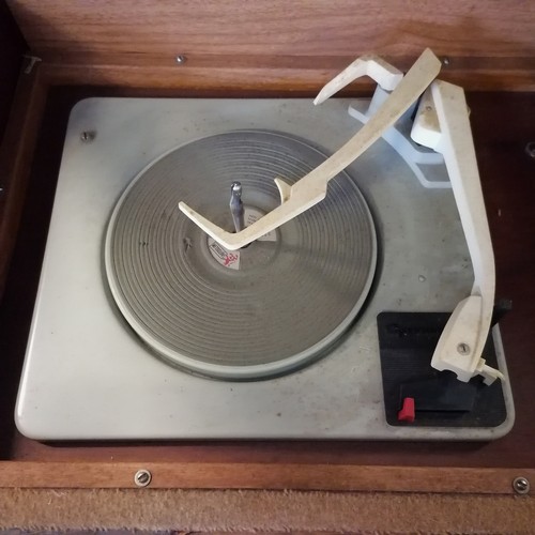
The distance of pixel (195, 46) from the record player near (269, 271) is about 22 cm.
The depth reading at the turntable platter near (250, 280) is 79 cm.
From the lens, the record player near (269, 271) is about 80 cm away.
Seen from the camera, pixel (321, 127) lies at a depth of 88 cm.
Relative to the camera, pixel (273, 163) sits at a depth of 84 cm.
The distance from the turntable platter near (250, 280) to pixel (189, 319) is 6 cm.
